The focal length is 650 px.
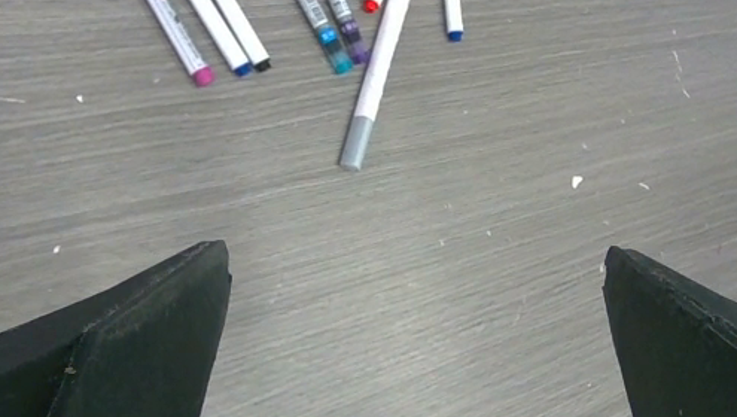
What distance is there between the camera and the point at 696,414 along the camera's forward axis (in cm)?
9.6

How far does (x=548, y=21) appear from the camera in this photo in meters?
0.443

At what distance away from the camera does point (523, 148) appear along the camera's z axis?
1.383 ft

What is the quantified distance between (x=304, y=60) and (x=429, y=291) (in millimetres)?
153

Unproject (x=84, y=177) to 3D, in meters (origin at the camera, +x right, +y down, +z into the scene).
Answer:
(-0.135, -0.015, 0.319)

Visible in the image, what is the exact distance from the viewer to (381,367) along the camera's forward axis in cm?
36.6

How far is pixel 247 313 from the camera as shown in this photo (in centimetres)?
34.1

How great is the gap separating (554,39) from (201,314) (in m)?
0.378

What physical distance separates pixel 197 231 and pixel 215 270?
7.91 inches

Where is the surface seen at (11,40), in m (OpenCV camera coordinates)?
(-0.167, -0.079, 0.312)

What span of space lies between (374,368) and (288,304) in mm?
62

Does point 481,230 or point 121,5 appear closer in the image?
point 121,5

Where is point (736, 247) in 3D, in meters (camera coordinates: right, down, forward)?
(0.297, 0.032, 0.494)

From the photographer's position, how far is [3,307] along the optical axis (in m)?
0.301

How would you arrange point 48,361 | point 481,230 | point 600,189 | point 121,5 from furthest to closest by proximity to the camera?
point 600,189
point 481,230
point 121,5
point 48,361

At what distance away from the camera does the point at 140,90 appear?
0.332m

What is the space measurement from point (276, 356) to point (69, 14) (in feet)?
0.655

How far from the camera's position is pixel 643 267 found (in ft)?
0.391

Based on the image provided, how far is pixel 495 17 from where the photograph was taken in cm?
42.5

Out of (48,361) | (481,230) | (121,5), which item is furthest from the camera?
(481,230)

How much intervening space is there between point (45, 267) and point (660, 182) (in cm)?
40.4
